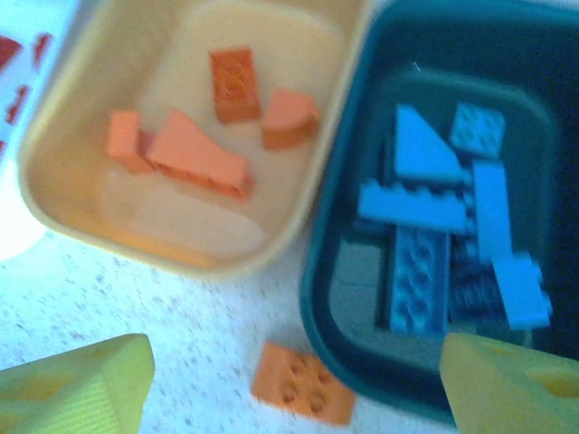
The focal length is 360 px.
### Am I, at my fingertips, closer than 3 in to the orange brick near 292,382?
A) Yes B) No
B

